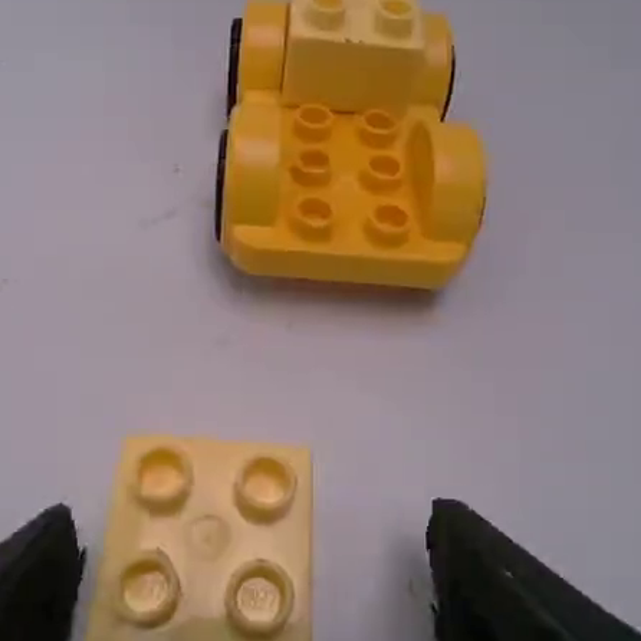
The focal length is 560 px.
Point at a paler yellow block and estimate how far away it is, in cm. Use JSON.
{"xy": [204, 572], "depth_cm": 8.2}
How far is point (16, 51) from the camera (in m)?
0.183
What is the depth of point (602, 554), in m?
0.107
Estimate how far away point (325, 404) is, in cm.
12.1
